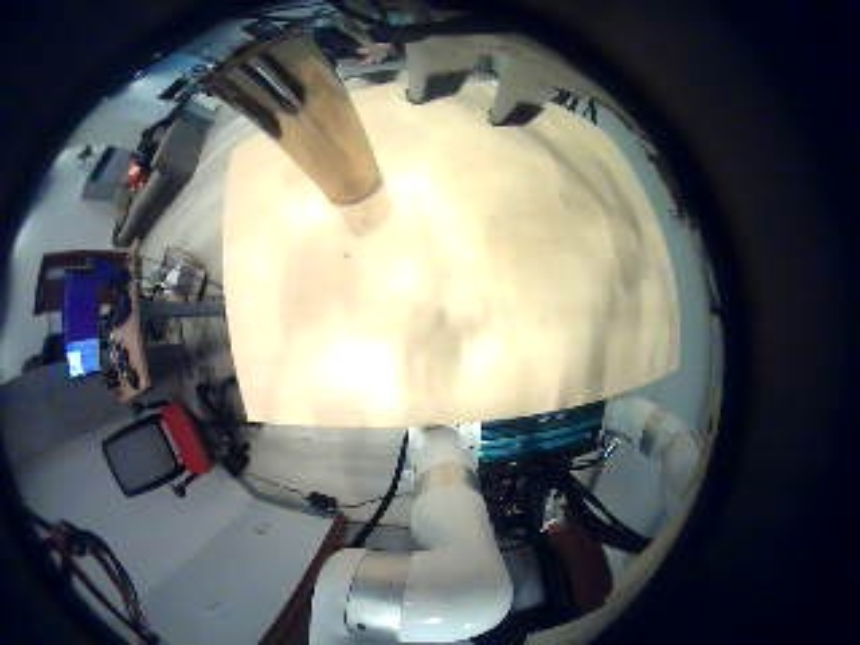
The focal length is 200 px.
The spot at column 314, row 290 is 0mm above the table.
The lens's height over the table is 316mm.
